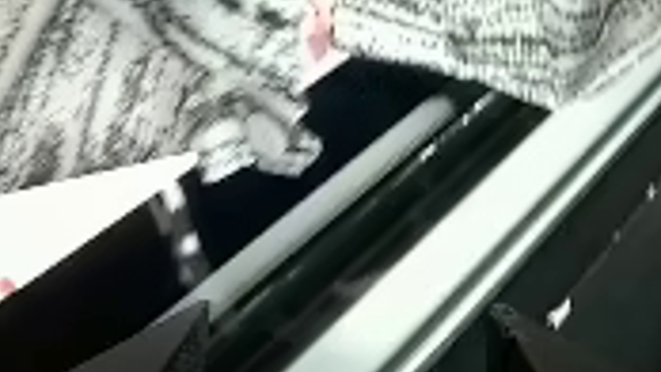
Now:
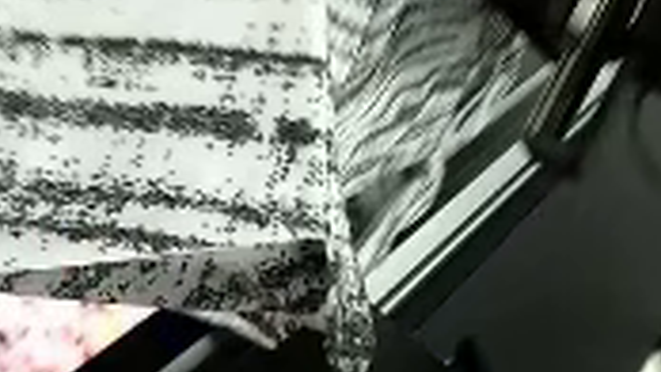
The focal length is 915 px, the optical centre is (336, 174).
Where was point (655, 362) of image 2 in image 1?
out of view
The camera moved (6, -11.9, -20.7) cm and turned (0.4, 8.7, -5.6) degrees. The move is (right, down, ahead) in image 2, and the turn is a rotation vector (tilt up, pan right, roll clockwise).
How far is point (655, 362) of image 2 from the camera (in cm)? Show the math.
Match in image 1: out of view, so can't triangulate
Depth ≈ 99.0 cm
